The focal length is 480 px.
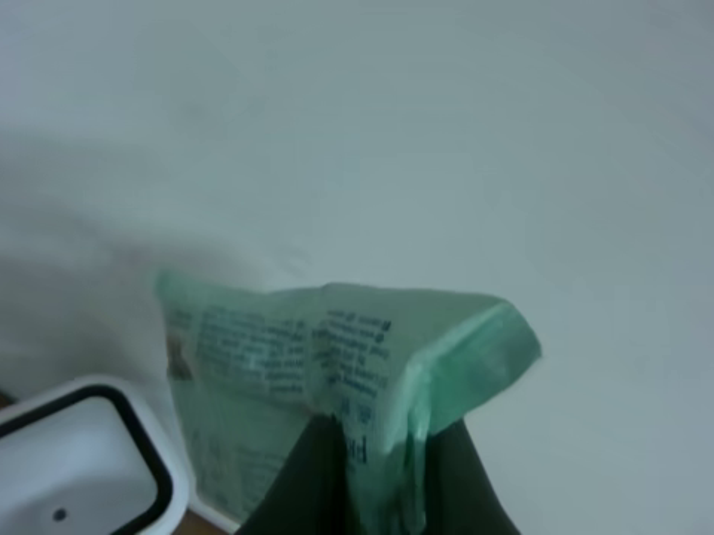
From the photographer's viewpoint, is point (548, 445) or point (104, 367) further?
point (104, 367)

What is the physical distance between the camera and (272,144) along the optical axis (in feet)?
0.648

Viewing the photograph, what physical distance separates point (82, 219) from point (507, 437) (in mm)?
233

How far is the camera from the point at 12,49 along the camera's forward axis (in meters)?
0.200

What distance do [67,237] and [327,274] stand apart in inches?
5.20

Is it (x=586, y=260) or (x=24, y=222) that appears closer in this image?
(x=586, y=260)

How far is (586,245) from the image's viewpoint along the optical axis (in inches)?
7.56

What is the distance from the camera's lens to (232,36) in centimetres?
18.2

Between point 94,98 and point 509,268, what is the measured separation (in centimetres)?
18.9

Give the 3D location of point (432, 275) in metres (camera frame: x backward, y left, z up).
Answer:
(-0.209, -0.032, -0.004)

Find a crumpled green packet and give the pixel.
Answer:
(347, 357)

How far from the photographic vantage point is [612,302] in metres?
0.199

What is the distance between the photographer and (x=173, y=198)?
21.6 centimetres

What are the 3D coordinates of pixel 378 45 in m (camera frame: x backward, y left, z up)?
(-0.175, -0.008, 0.081)

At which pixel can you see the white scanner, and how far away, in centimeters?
[33, 468], 20.7 centimeters

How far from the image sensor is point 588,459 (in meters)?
0.236

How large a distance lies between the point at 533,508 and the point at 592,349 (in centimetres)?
10.4

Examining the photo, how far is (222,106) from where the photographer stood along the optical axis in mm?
195

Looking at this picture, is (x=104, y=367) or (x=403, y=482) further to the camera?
(x=104, y=367)
